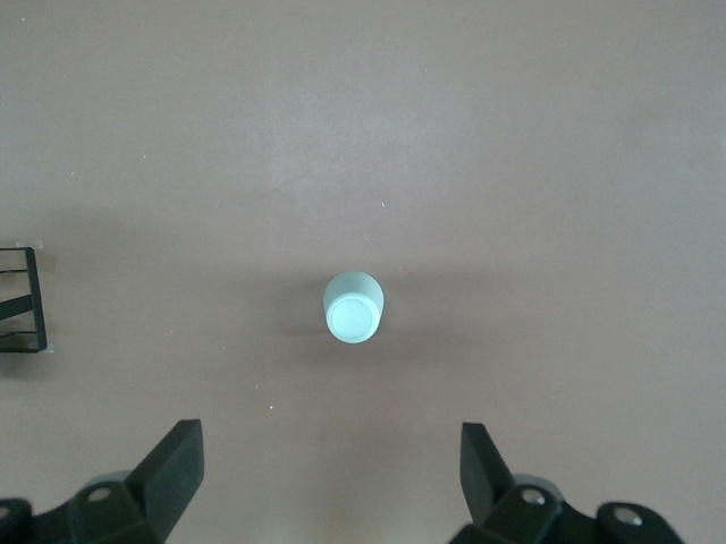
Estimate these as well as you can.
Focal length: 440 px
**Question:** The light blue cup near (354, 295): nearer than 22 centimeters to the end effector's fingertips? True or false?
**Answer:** false

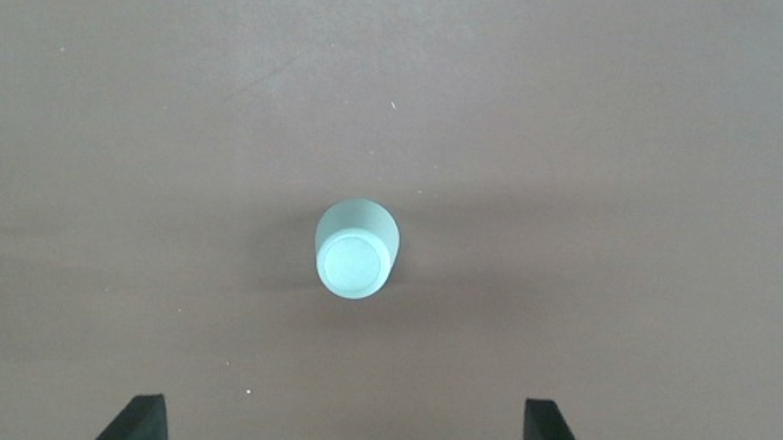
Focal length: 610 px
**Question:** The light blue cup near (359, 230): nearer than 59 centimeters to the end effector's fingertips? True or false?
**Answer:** true

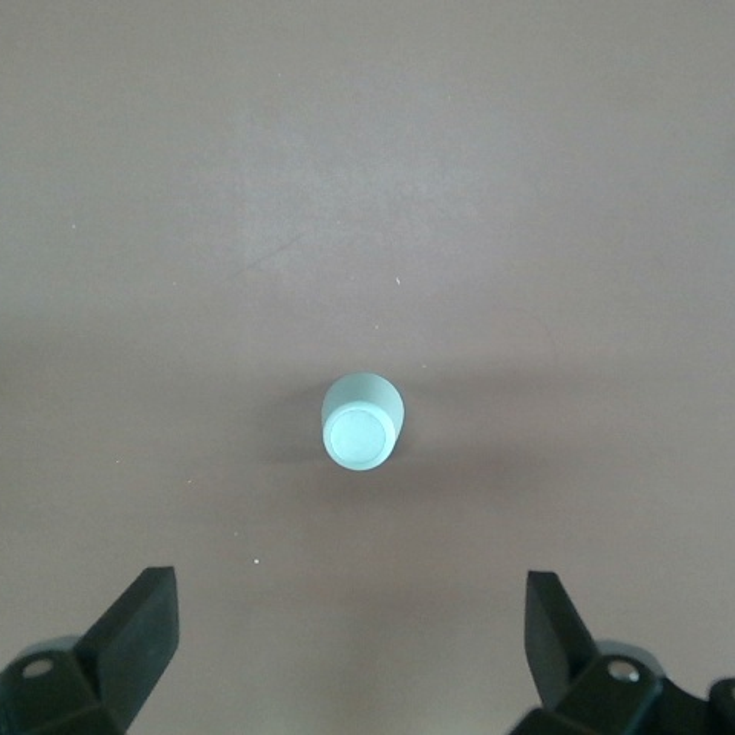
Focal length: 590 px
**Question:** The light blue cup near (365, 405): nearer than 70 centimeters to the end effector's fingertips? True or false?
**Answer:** true

